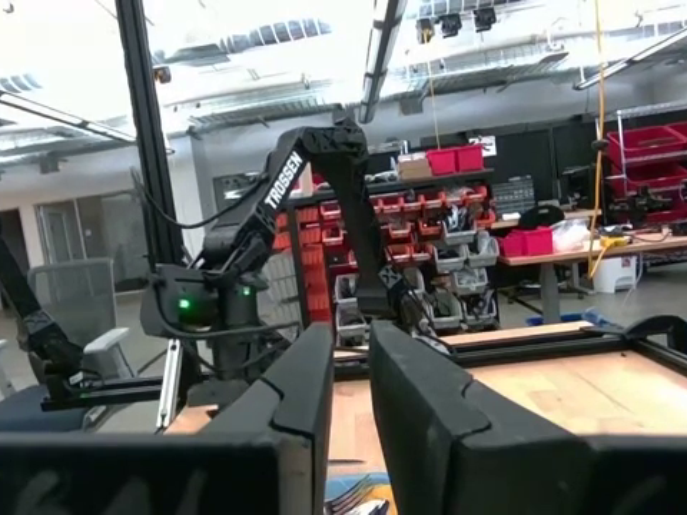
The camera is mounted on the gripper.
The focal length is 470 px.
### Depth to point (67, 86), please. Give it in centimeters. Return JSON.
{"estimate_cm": 357.4}

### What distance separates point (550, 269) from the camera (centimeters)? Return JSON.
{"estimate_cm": 243.0}

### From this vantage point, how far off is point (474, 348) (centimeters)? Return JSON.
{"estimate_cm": 79.0}

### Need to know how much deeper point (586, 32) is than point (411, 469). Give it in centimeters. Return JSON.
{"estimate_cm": 394.4}

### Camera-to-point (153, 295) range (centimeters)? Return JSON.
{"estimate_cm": 46.8}

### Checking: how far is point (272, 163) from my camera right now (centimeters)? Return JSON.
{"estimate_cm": 58.9}

